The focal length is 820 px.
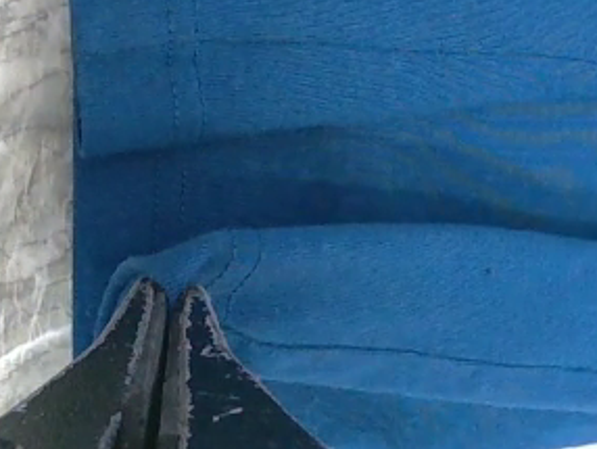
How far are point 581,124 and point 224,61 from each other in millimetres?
108

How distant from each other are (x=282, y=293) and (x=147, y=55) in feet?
0.217

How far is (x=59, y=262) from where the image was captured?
18.4 cm

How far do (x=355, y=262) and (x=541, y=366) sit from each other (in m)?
0.074

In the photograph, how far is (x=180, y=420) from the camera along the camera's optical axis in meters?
0.085

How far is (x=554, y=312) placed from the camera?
24.1 centimetres

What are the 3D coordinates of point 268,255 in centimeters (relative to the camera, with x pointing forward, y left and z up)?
(19.7, 0.8, -0.7)

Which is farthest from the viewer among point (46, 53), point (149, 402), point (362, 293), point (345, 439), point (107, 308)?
point (345, 439)

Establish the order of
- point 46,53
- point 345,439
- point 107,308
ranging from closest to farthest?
point 46,53 → point 107,308 → point 345,439

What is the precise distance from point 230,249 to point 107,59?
0.175 feet

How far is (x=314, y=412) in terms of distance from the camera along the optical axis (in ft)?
0.746

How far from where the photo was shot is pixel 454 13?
0.660 feet

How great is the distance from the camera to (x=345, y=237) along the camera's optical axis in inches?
8.08

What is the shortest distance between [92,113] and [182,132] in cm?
2.1

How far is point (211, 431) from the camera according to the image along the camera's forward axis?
3.23 inches

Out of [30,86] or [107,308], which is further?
[107,308]

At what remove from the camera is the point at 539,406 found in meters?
0.250

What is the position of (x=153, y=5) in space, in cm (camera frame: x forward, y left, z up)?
(17.1, 3.1, 4.7)

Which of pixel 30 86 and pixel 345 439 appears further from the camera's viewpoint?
pixel 345 439

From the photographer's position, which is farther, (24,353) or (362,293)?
(362,293)

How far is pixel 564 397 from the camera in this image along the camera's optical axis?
0.251 meters

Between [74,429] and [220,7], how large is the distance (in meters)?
0.119

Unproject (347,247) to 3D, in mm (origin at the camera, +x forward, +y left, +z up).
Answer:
(205, -12, -6)
